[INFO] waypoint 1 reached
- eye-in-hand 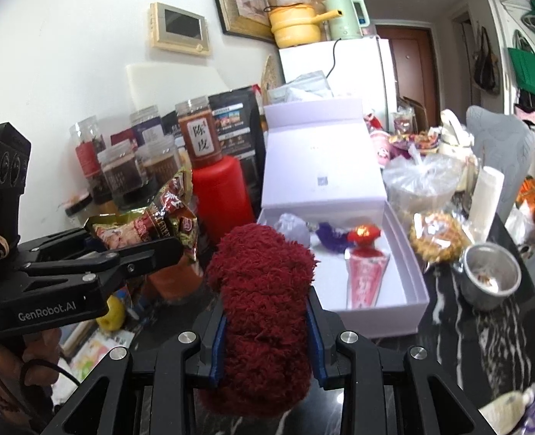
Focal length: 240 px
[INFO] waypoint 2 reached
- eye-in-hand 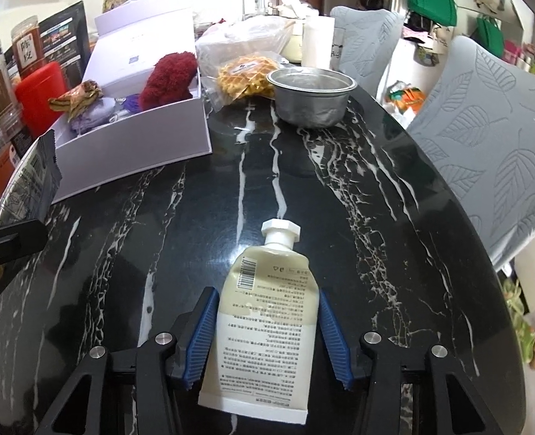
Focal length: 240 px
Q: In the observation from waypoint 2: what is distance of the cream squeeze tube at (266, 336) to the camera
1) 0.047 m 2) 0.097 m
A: 2
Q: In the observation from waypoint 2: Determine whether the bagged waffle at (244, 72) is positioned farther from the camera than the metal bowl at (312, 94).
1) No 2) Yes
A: 2
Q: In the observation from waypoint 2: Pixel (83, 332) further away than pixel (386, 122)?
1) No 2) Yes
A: 1
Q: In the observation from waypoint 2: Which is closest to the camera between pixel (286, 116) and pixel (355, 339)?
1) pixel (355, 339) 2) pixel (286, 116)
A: 1
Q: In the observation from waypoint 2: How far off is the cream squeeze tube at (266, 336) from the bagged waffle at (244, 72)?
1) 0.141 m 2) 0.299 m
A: 2
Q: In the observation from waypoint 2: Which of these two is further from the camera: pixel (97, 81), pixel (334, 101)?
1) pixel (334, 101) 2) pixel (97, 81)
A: 2
